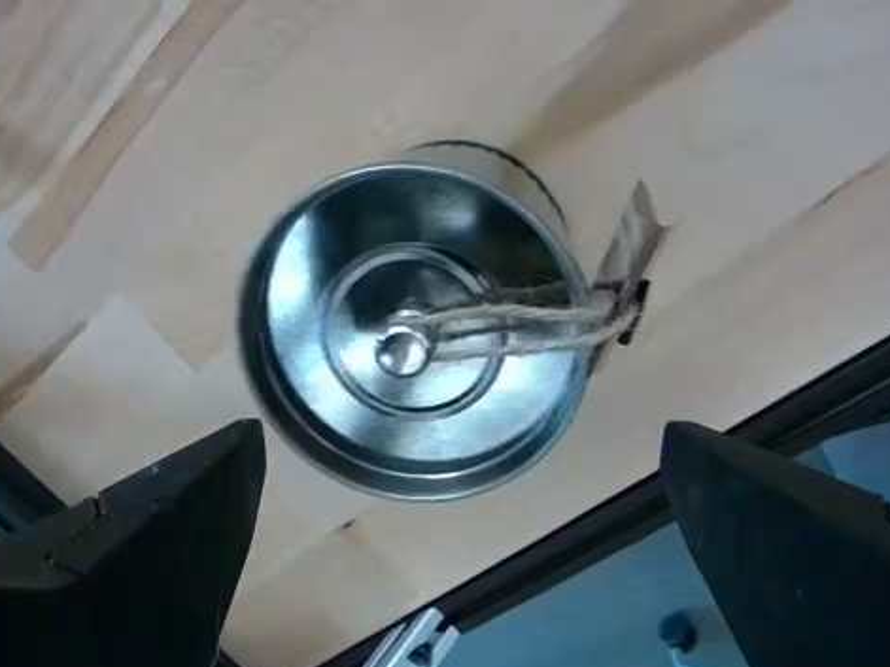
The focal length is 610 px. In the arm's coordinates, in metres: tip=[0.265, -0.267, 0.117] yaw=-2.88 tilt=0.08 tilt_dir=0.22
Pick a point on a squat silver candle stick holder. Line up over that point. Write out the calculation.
Squat silver candle stick holder: pixel (422, 320)
Where the gripper would land: (461, 398)
Gap right in the picture ≈ -0.009 m
Gap up in the picture ≈ 0.017 m
Picture right, in the arm's axes = (cos(yaw), sin(yaw)) = (cos(-2.88), sin(-2.88)) = (-0.966, -0.259)
Picture up, in the arm's axes = (-sin(yaw), cos(yaw)) = (0.259, -0.966)
Move = gap right * picture right + gap up * picture up = -0.009 * (-0.966, -0.259) + 0.017 * (0.259, -0.966) = (0.013, -0.014) m
Target = tip + move = (0.265, -0.267) + (0.013, -0.014) = (0.278, -0.281) m
Distance to move = sqrt(0.013^2 + (-0.014)^2) = 0.019 m
Lined up already (within 0.02 m)? 0.019 < 0.02, so yes
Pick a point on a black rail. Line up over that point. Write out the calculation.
Black rail: pixel (552, 567)
Where the gripper would land: (461, 398)
Gap right in the picture ≈ 0.041 m
Gap up in the picture ≈ -0.117 m
Picture right, in the arm's axes = (cos(yaw), sin(yaw)) = (cos(-2.88), sin(-2.88)) = (-0.966, -0.259)
Picture up, in the arm's axes = (-sin(yaw), cos(yaw)) = (0.259, -0.966)
Move = gap right * picture right + gap up * picture up = 0.041 * (-0.966, -0.259) + (-0.117) * (0.259, -0.966) = (-0.070, 0.102) m
Target = tip + move = (0.265, -0.267) + (-0.070, 0.102) = (0.195, -0.165) m
Distance to move = sqrt((-0.070)^2 + 0.102^2) = 0.124 m
Lined up already (within 0.02 m)? 0.124 >= 0.02, so no
